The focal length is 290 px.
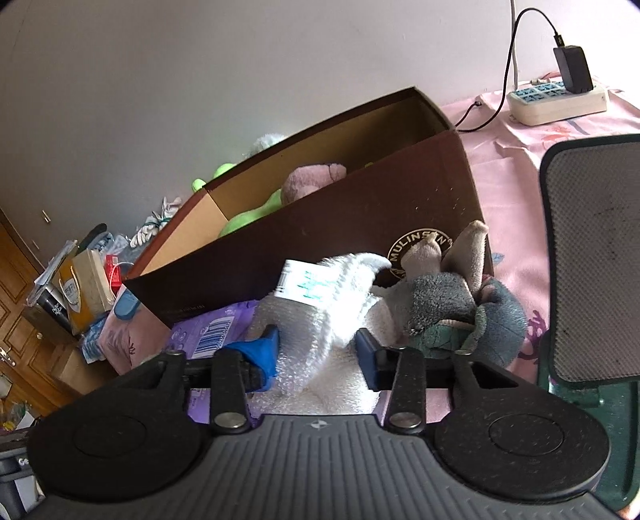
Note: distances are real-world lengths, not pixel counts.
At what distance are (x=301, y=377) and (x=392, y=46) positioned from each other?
582mm

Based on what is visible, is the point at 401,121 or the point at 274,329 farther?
the point at 401,121

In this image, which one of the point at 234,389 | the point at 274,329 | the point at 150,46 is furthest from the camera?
the point at 150,46

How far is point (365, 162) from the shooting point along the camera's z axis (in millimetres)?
341

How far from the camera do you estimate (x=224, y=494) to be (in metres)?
0.036

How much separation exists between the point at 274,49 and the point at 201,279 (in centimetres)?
53.5

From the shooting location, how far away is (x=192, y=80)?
0.567 meters

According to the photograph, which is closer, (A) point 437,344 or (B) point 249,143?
(A) point 437,344

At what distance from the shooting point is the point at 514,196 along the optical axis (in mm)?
230

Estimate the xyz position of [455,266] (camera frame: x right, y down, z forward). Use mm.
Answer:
(73, 3, 149)

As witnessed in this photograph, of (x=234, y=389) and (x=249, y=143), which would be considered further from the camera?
(x=249, y=143)

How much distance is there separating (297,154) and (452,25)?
1.369 ft

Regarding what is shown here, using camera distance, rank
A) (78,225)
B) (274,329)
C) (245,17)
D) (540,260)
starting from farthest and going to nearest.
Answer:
1. (78,225)
2. (245,17)
3. (540,260)
4. (274,329)

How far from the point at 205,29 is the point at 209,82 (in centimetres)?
13.5

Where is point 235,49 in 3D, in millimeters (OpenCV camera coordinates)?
(-182, -453, 506)

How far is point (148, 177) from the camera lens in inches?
30.92

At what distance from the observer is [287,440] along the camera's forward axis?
0.051m

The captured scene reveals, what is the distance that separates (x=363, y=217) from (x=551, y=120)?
34.9 centimetres

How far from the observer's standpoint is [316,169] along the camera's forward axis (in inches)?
10.64

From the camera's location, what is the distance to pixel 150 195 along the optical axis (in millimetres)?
832

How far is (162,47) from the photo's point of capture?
508mm

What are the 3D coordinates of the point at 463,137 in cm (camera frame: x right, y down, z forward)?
(20.3, -17.5, 36.4)

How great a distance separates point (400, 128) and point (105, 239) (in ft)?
3.092
